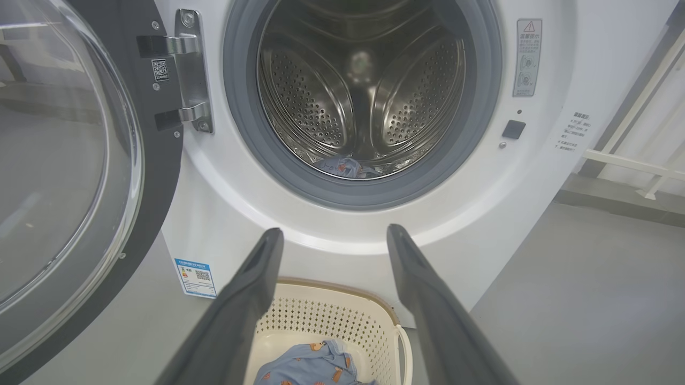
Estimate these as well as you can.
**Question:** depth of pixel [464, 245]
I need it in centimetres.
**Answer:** 39.7 cm.

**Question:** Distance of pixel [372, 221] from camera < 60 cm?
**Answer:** Yes.

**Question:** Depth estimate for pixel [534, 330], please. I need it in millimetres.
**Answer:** 584 mm.

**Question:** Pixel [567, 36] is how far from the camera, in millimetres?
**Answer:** 249 mm.

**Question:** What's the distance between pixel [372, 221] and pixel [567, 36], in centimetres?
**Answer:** 31.1 cm.

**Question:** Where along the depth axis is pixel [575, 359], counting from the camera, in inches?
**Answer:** 21.0 in.

